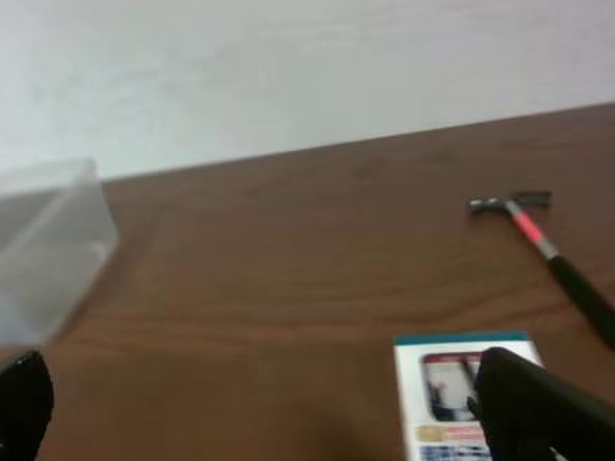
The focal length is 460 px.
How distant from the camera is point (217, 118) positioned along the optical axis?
1.918ft

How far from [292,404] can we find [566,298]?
0.662ft

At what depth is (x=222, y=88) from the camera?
564 mm

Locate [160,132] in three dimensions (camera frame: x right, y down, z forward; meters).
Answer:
(-0.201, -0.134, 0.595)

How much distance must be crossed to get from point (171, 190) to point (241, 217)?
0.460ft

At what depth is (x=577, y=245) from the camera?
377 mm

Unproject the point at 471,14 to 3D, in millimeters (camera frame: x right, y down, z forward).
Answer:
(181, -240, 520)

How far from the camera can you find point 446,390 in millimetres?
261

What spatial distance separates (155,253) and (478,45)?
43.2 centimetres

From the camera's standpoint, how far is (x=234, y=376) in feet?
1.033

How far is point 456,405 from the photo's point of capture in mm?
252

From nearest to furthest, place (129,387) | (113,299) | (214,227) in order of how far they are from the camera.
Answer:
(129,387) < (113,299) < (214,227)

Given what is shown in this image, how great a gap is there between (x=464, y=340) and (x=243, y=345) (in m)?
0.152

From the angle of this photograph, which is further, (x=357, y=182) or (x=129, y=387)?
(x=357, y=182)

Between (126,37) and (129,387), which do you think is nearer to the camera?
(129,387)

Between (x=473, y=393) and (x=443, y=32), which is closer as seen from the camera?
(x=473, y=393)

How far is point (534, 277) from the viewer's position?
354 mm

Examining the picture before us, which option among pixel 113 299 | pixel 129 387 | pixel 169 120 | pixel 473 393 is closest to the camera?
pixel 473 393

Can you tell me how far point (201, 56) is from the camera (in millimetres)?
542

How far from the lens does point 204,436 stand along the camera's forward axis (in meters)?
0.278

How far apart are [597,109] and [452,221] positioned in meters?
0.285

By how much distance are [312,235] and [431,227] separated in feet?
0.356

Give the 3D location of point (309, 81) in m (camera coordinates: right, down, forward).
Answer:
(0.001, -0.183, 0.558)
